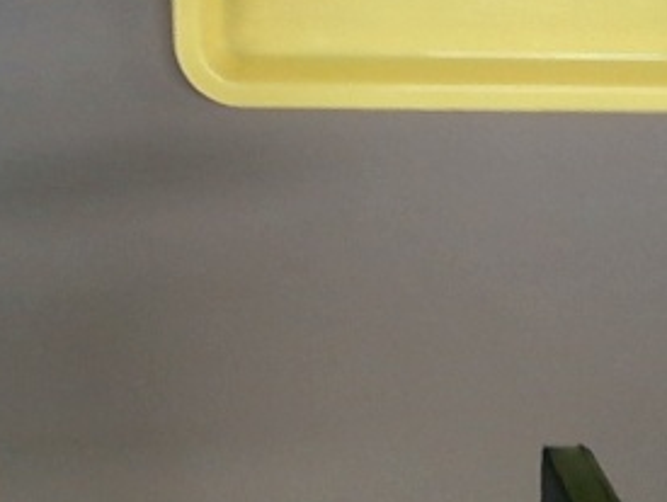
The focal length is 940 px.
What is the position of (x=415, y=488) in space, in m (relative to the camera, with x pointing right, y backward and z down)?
(0.056, -0.665, 0.159)

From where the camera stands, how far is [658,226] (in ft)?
1.912

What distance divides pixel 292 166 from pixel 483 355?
0.582ft

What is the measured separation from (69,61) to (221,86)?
98 millimetres

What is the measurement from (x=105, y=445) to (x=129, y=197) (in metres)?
0.181

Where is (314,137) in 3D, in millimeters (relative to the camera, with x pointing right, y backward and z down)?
(-12, -562, -69)

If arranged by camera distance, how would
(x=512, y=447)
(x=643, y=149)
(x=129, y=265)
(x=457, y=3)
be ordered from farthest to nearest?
(x=512, y=447), (x=129, y=265), (x=643, y=149), (x=457, y=3)

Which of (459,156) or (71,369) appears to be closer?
(459,156)

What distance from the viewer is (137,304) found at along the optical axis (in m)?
0.610

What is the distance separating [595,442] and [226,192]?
0.978ft

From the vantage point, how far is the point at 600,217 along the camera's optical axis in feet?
1.904

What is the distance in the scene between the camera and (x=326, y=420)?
64.4 cm

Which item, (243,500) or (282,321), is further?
(243,500)

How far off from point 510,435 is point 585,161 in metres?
0.196

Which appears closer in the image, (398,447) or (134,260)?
(134,260)

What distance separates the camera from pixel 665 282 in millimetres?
599

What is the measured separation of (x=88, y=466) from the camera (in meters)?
0.662

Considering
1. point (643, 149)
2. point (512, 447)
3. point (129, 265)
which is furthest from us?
point (512, 447)

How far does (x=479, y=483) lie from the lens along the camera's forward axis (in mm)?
662

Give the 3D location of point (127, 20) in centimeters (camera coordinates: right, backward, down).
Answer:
(-12.0, -53.4, -13.4)

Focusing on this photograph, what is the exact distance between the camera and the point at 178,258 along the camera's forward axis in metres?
0.596

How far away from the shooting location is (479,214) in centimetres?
58.1

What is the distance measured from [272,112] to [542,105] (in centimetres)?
15.7
